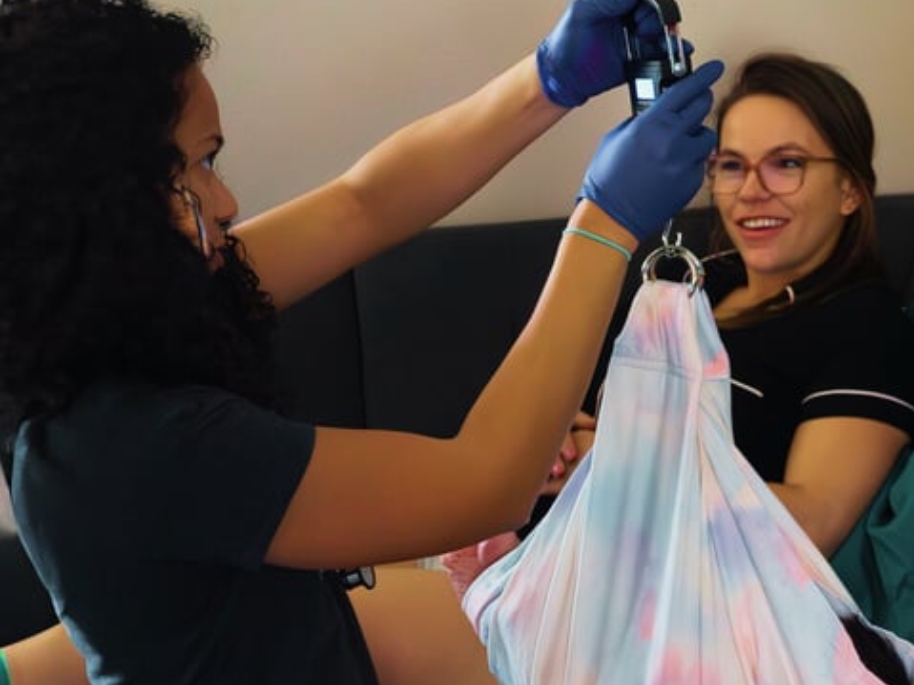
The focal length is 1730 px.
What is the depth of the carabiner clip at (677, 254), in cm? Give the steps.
Edges: (673, 226), (673, 283)
Physical span ≈ 5.3 cm
Span in pixels = 283 - 226 = 57 px
Depth = focal length * physical span / span in pixels = 1730 * 5.3 / 57 = 160.9 cm
